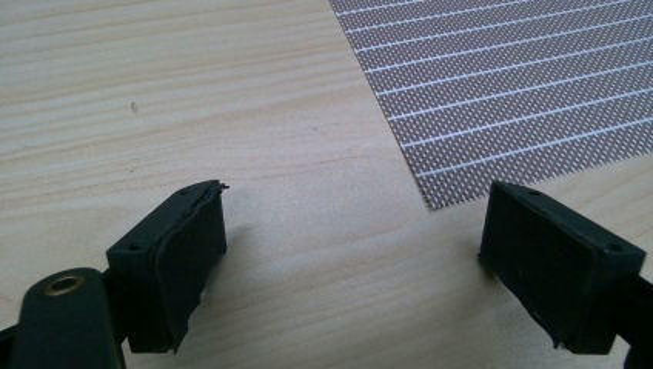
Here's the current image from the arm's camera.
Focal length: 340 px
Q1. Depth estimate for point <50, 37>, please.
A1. 14.7cm

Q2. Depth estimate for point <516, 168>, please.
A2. 11.5cm

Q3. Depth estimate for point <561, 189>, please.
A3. 11.1cm

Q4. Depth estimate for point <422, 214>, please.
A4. 10.8cm

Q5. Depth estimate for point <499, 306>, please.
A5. 9.5cm

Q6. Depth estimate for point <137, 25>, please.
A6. 15.1cm

